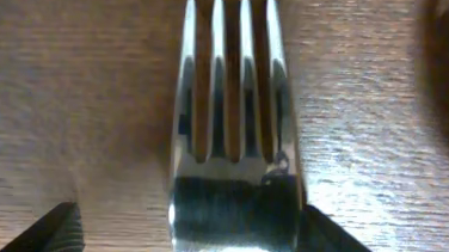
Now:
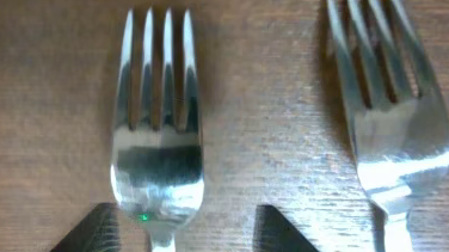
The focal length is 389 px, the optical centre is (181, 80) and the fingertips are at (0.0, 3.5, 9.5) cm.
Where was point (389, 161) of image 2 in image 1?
out of view
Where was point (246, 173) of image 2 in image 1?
[309, 174]
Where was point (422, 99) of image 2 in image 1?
out of view
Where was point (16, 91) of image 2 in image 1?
out of view
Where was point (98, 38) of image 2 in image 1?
out of view
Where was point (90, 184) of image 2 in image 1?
[97, 181]
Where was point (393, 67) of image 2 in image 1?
out of view
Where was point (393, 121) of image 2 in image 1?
out of view
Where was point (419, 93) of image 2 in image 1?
out of view
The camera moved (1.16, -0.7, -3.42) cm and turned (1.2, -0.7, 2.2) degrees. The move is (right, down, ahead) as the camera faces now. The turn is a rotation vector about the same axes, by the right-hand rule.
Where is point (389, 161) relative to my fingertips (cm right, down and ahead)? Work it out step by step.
Same point in image 1: out of view, so can't triangulate
Depth by eye ~ 10.5 cm
Right of the camera = (x - centre x) * depth / focal length = (389 - 181) * 10.5 / 389 = 5.6 cm
Down from the camera = (y - centre y) * depth / focal length = (161 - 80) * 10.5 / 389 = 2.2 cm
From the fingertips = (right, down, depth) - fingertips = (5.6, 2.2, 10.5) - (0.0, 3.5, 9.5) = (5.6, -1.3, 1.0) cm
Between the fingers? no
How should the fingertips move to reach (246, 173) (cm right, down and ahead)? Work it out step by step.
Same point in image 1: (309, 174)
Lens distortion: small
Without the rotation = (309, 174) rotated by (-1.2, 0.7, -2.2) degrees = (319, 178)
Parallax in x = 319 - 246 = 73 px
Pixels from centre = 319 - 181 = 138 px
Depth = (focal length * move right - pixels from centre * move ahead) / parallax = (389 * 1.16 - 138 * (-3.42)) / 73 = (451.24 - (-471.96)) / 73 = 923.2 / 73 = 12.6 cm
Right of the camera = (x - centre x) * depth / focal length = (246 - 181) * 12.6 / 389 = 2.1 cm
Down from the camera = (y - centre y) * depth / focal length = (173 - 80) * 12.6 / 389 = 3.0 cm
From the fingertips = (right, down, depth) - fingertips = (2.1, 3.0, 12.6) - (0.0, 3.5, 9.5) = (2.1, -0.5, 3.1) cm
Between the fingers? no
